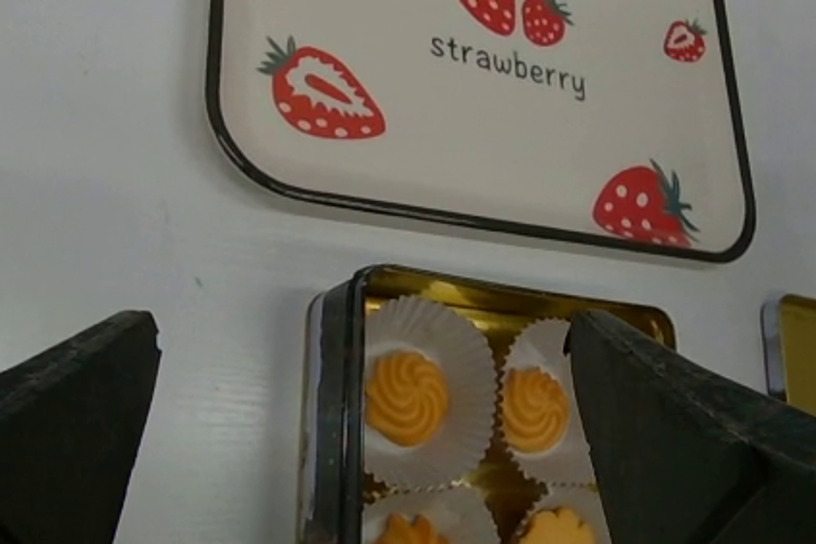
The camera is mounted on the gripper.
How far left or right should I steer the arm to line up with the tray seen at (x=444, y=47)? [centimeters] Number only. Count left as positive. -3.5
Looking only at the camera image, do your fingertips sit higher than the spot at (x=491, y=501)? yes
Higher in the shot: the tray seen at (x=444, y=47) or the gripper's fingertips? the tray seen at (x=444, y=47)
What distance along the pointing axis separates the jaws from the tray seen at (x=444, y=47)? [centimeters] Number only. 25.8
